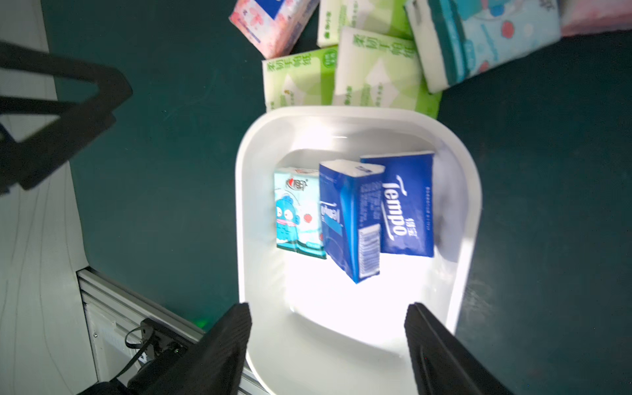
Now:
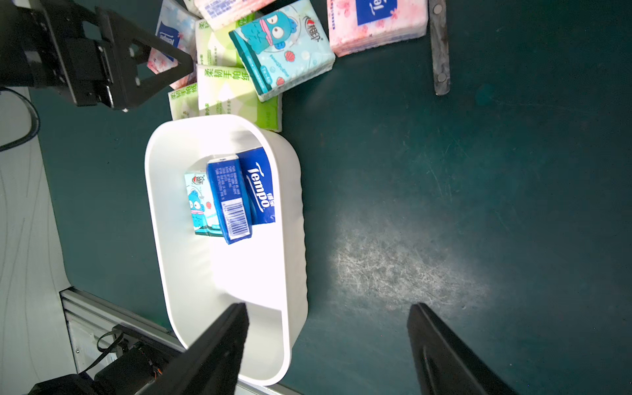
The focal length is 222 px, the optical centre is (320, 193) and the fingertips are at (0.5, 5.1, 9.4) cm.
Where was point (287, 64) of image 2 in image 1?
[501, 41]
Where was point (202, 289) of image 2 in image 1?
[275, 308]
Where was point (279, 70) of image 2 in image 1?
[489, 50]
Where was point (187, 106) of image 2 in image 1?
[292, 83]
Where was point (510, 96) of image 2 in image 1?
out of view
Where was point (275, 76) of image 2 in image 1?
[481, 58]
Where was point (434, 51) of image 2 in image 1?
out of view
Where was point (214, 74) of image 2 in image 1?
[365, 44]
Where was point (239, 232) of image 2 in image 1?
[370, 269]
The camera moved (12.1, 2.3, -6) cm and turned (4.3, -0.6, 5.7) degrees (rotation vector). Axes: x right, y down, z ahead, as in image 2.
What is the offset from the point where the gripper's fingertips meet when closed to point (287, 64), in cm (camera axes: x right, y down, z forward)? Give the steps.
Same point in image 1: (501, 41)
Lens distortion: small
Without the rotation = (501, 41) rotated by (-4.3, 0.6, -5.7) degrees = (481, 47)
Disparity in x = 481 − 287 = 194 px
Pixels from centre = 481 − 320 = 161 px
Depth = (focal length × move right − pixels from centre × move ahead) ÷ disparity = (222 × 12.1 − 161 × (-6)) ÷ 194 = (2686.2 − (-966)) ÷ 194 = 3652.2 ÷ 194 = 18.8 cm
Right of the camera ≈ -2.8 cm
Down from the camera ≈ -10.2 cm
Offset = (right, down, depth) − fingertips = (-2.8, -10.2, 18.8) − (0.5, 5.1, 9.4) = (-3.3, -15.3, 9.4) cm
If I closed now, would that point be between the fingertips? no
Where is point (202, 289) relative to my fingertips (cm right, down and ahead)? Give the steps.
Same point in image 1: (275, 308)
Lens distortion: small
Without the rotation = (275, 308) rotated by (-4.3, 0.6, -5.7) degrees = (288, 334)
Disparity in x = 288 − 202 = 86 px
Pixels from centre = 288 − 320 = -32 px
Depth = (focal length × move right − pixels from centre × move ahead) ÷ disparity = (222 × 12.1 − (-32) × (-6)) ÷ 86 = (2686.2 − 192) ÷ 86 = 2494.2 ÷ 86 = 29.0 cm
Right of the camera ≈ -15.5 cm
Down from the camera ≈ 11.8 cm
Offset = (right, down, depth) − fingertips = (-15.5, 11.8, 29.0) − (0.5, 5.1, 9.4) = (-16.0, 6.7, 19.6) cm
If I closed now, would that point be between the fingertips? no
